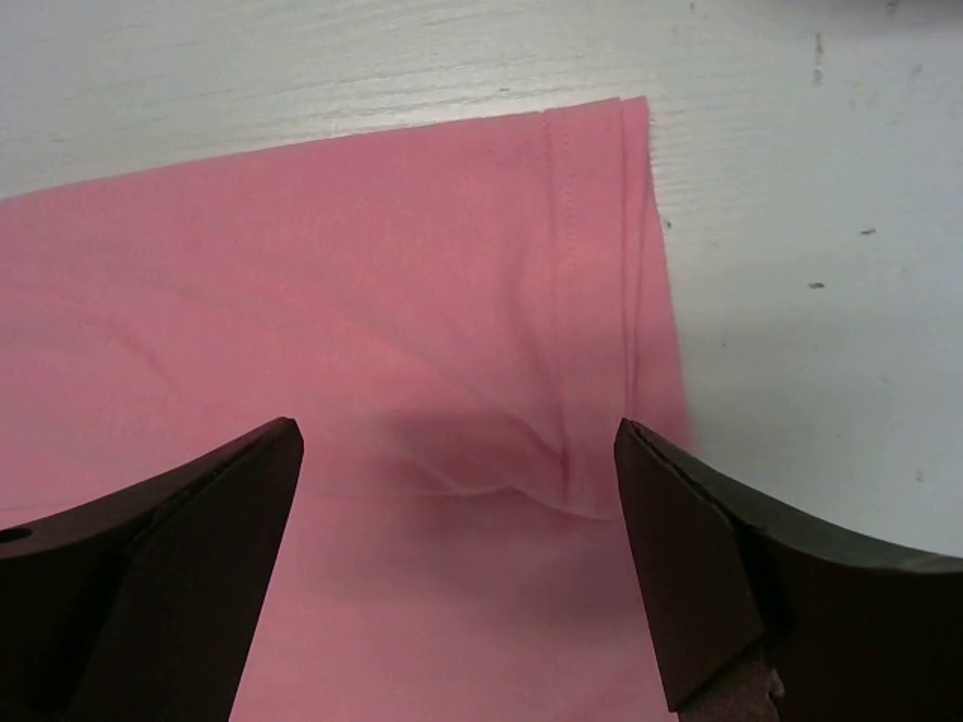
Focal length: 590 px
How far must the end effector move forward until its tips are level with the pink cloth at (443, 294)? -> Depth-wise, along the approach, the pink cloth at (443, 294) lies in front of the fingers by 6.7 cm.
State the lateral offset of the pink cloth at (443, 294) with respect to the gripper tips. -> Taken left-right from the claw, the pink cloth at (443, 294) is located 0.7 cm left.
